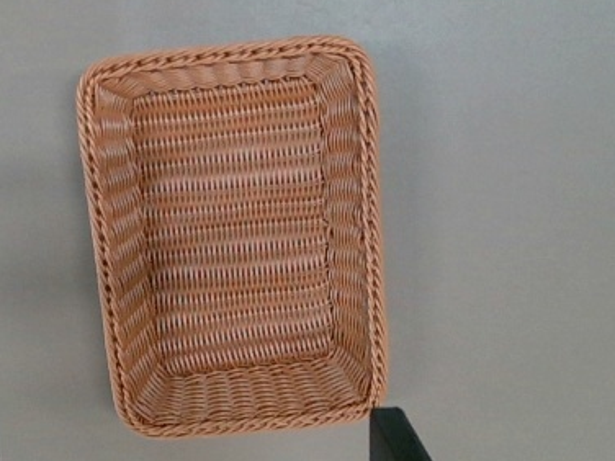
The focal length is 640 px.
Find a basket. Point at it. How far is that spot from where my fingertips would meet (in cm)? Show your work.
Where the fingertips would meet: at (184, 420), depth: about 16.4 cm
Basket: at (231, 156), depth: about 58.4 cm
Forward = object depth - fingertip depth = 58.4 - 16.4 = 42.0 cm
Right of the fingertips: about 1.6 cm
Down from the fingertips: about -9.2 cm
Distance = sqrt(forward^2 + right^2 + down^2) = sqrt(42.0^2 + 1.6^2 + (-9.2)^2) = 43.0 cm
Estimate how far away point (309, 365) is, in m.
0.615
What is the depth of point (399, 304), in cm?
61.0
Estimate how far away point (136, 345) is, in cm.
58.8
